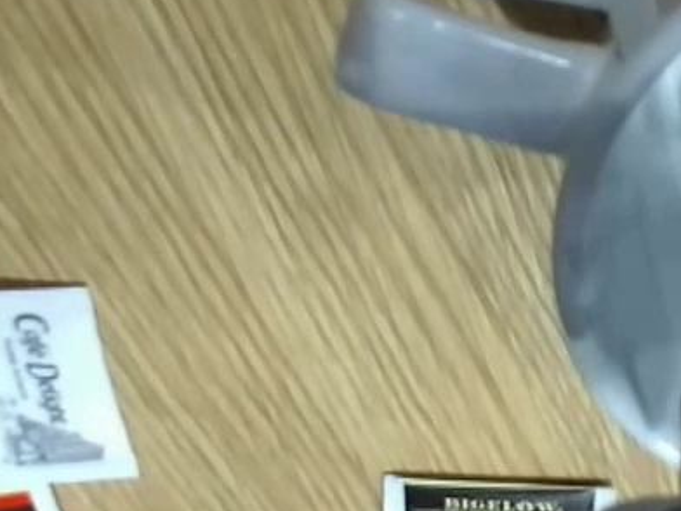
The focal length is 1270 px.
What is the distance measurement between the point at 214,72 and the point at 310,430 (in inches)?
3.65

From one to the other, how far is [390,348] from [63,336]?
71mm

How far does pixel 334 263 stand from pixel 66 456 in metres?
0.090

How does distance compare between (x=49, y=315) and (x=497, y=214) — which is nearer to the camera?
(x=497, y=214)

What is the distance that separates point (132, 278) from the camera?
0.931ft

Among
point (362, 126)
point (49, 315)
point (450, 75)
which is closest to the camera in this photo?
point (450, 75)

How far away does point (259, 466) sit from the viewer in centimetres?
31.2

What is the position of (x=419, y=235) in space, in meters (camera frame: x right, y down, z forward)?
(0.016, -0.004, 0.265)

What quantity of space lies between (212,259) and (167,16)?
55 mm

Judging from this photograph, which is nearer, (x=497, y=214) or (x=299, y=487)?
(x=497, y=214)

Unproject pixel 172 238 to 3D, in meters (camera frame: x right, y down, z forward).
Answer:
(-0.033, -0.003, 0.275)

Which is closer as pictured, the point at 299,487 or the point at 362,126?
the point at 362,126

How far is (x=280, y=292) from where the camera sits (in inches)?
11.00

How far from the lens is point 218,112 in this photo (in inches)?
10.04

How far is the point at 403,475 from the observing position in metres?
0.306

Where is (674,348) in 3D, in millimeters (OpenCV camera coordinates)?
(46, 13, 173)

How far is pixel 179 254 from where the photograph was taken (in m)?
0.277

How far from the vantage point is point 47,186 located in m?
0.272

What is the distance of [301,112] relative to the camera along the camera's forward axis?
0.252 m

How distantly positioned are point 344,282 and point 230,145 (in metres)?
0.038

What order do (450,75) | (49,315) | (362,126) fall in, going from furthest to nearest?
(49,315), (362,126), (450,75)

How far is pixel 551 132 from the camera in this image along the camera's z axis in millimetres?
154

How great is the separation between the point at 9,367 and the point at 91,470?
0.034 metres
